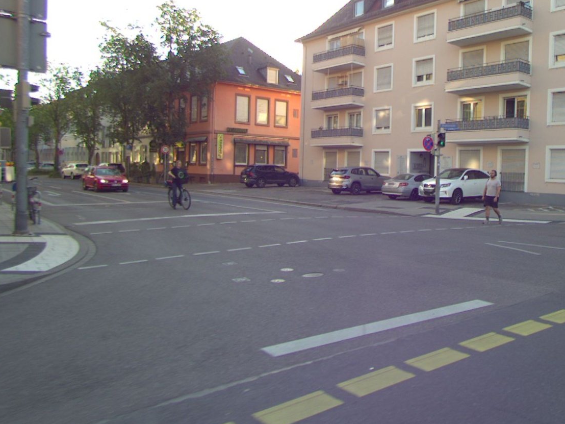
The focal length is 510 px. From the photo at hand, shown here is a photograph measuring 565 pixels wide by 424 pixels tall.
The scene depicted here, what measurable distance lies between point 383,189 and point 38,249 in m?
18.7

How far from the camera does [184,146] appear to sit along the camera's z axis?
4590cm

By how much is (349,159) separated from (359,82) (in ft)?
17.2

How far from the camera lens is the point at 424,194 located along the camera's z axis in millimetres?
23511

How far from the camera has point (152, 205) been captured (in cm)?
2084

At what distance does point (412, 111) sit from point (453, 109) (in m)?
3.11

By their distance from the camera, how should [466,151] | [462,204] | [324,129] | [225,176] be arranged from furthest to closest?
[225,176] → [324,129] → [466,151] → [462,204]

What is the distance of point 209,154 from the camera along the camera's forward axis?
42219mm

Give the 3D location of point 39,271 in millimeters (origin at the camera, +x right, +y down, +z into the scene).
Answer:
(-3650, 848, 8203)

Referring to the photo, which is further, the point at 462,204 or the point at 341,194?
the point at 341,194

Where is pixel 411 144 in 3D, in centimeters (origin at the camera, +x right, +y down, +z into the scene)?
(798, -402, 3036)

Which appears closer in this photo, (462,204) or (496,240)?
(496,240)

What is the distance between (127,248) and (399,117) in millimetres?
23909

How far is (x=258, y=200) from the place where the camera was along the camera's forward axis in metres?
26.1

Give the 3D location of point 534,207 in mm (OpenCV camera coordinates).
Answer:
(11101, -152, 21275)

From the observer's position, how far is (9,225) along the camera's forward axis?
42.6 ft

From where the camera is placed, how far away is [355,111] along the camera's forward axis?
113ft

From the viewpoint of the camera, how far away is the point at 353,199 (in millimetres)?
25655

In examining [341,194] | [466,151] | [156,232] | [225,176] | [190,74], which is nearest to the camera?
[156,232]

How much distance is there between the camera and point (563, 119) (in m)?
22.6

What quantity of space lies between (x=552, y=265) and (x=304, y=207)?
14.4 meters

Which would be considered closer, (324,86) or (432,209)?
(432,209)

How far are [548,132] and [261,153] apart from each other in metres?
30.4
